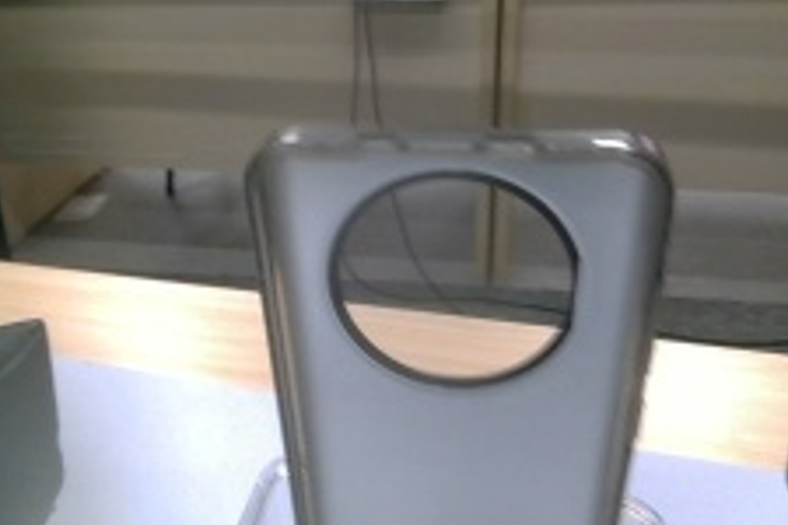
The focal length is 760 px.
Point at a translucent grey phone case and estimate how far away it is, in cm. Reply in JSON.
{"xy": [460, 477], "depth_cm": 18.5}
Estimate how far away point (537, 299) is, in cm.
154.4
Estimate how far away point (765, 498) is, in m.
0.269
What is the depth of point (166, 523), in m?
0.279
